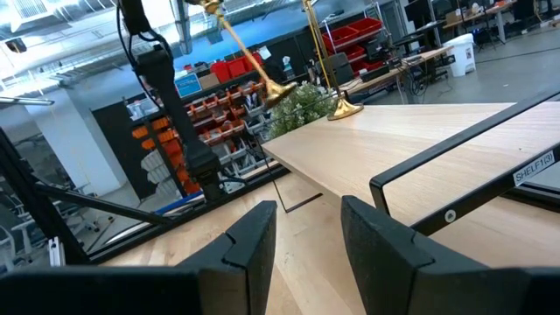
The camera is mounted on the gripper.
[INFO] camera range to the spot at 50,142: 4.416 metres
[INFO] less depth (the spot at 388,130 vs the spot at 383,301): the spot at 383,301
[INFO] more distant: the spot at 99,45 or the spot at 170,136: the spot at 99,45
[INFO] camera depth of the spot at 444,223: 0.162 metres
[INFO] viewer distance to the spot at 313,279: 0.366 metres
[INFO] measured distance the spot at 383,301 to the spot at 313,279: 0.319 metres
